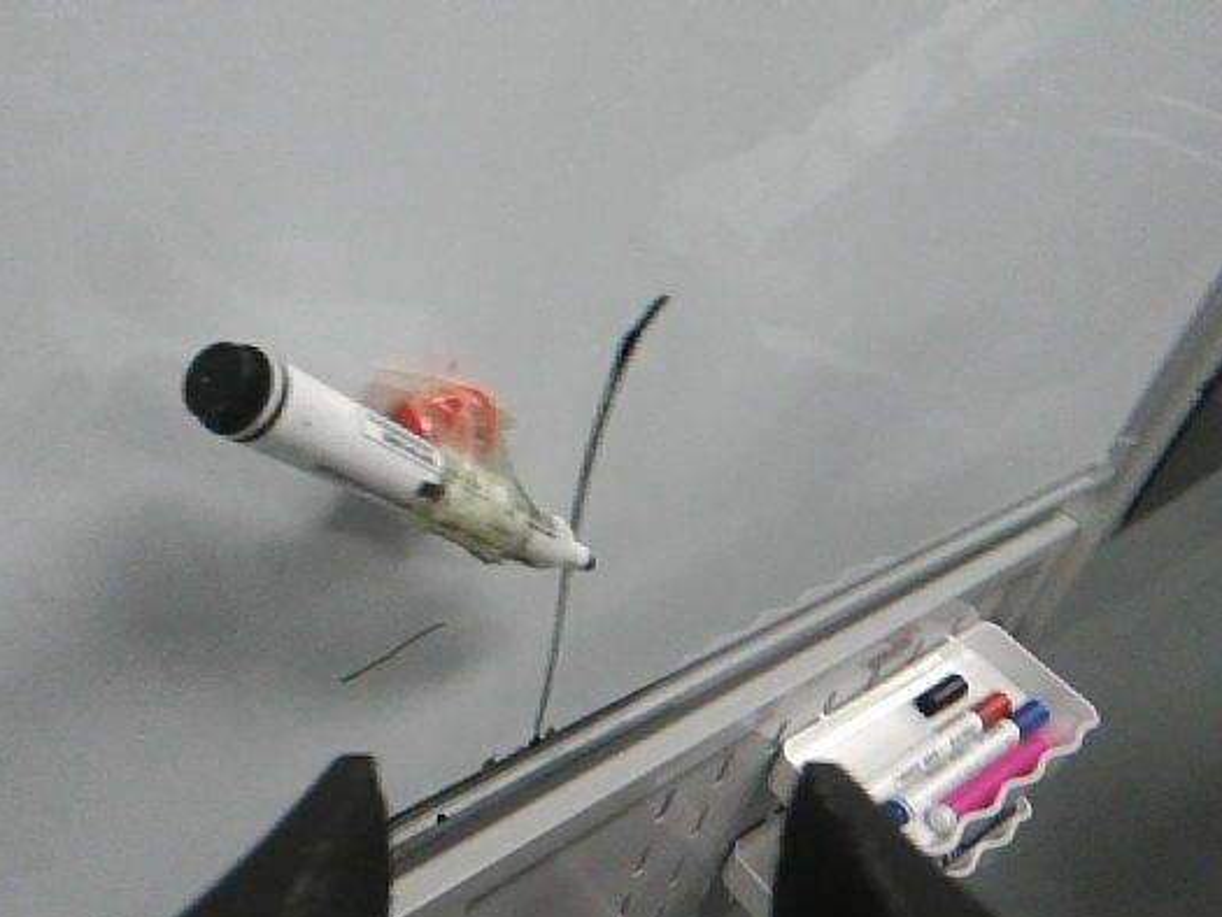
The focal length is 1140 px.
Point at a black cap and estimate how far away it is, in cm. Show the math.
Position in the image: (226, 385)
Opposite edges: (212, 431), (241, 345)
Span in pixels = √((241 - 212)² + (431 - 345)²) = 91 px
Physical span ≈ 1.4 cm
Distance from the camera = focal length · physical span / span in pixels = 1140 · 1.4 / 91 = 17.5 cm
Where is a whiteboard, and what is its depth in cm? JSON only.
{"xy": [934, 226], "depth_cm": 34.2}
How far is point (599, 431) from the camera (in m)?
0.29
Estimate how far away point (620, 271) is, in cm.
25.9
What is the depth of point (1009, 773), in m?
0.62
